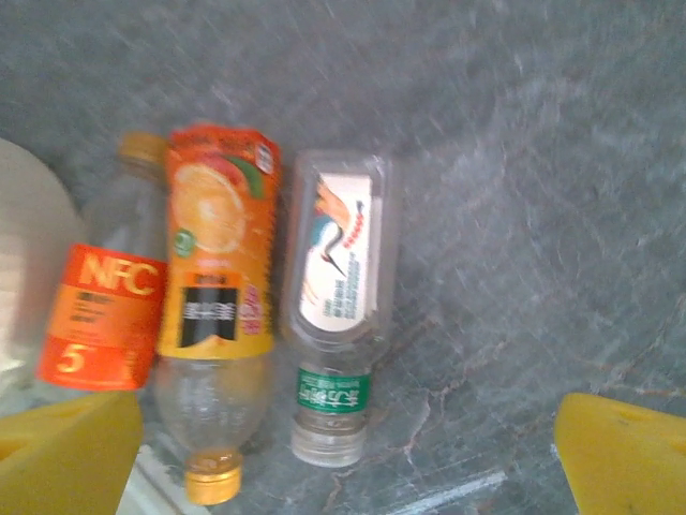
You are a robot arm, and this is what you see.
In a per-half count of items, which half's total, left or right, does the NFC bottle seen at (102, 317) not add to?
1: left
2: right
2
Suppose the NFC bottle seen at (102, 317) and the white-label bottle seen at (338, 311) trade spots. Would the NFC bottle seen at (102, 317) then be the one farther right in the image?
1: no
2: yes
2
